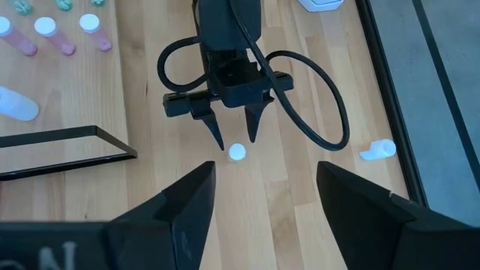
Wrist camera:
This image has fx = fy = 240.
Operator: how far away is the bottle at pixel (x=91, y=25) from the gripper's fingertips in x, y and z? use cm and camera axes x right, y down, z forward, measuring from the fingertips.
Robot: (-22.5, -17.4, 23.7)
